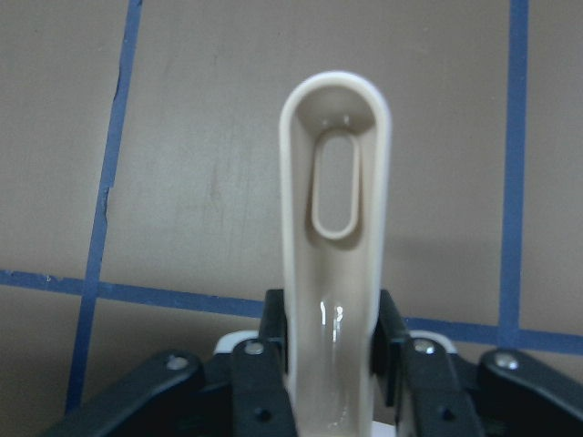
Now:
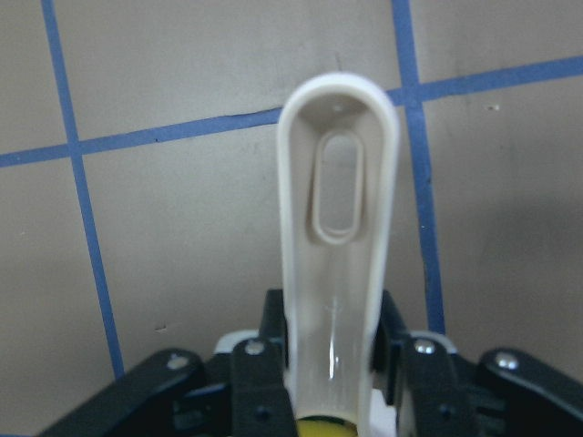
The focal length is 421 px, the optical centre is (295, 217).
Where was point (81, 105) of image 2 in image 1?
out of view
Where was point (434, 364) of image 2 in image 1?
on the gripper
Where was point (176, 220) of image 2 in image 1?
out of view
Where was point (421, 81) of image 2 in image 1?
out of view
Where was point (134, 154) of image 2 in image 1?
out of view
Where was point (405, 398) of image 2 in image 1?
on the gripper
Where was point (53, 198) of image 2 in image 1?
out of view
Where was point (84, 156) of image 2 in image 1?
out of view
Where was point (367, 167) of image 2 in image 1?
moved
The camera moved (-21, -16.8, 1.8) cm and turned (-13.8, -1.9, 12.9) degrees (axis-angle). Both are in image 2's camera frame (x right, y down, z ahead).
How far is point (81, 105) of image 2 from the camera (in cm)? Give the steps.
In image 1: out of view, so can't triangulate
Depth ≈ 30.9 cm
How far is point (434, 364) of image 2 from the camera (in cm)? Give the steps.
In image 1: it moves with the camera, so can't triangulate
Depth ≈ 10.0 cm
